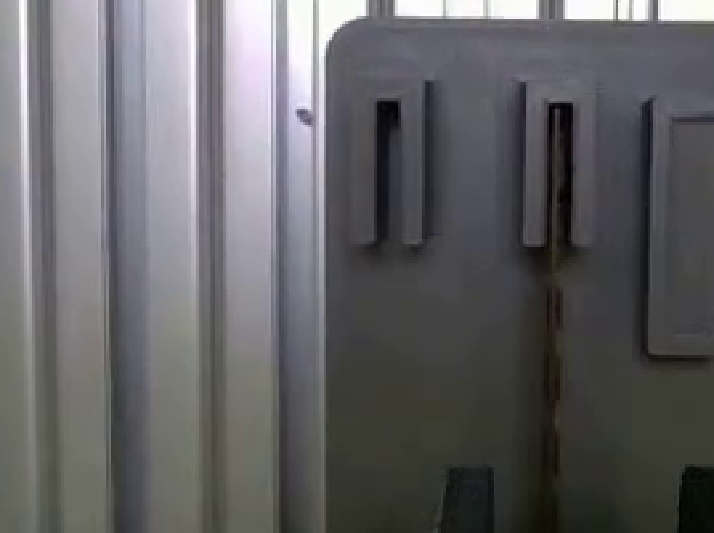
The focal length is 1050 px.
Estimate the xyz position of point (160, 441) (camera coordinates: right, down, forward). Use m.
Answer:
(-0.046, 0.042, 0.262)

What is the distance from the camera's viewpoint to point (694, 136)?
223 millimetres

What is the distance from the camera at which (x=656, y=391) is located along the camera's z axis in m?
0.237

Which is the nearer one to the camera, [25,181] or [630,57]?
[630,57]

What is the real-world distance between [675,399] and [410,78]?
0.096 m

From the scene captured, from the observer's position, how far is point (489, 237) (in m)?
0.237

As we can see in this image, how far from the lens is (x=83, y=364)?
261 mm

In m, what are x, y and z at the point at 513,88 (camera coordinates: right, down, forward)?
(0.035, -0.040, 0.232)

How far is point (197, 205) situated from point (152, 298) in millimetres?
25

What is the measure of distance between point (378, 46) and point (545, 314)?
7.1cm

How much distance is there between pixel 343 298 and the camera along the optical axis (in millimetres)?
244

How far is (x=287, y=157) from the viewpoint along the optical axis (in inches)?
9.83

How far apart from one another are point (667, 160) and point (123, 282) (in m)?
0.130

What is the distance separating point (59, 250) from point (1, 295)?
1.8cm

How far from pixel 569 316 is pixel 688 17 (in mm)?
75

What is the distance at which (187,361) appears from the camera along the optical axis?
0.848ft

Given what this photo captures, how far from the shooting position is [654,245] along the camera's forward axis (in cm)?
22.8

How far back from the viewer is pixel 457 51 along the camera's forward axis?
0.764 ft

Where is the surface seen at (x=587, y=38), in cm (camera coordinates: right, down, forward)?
(5.2, -5.1, 22.9)
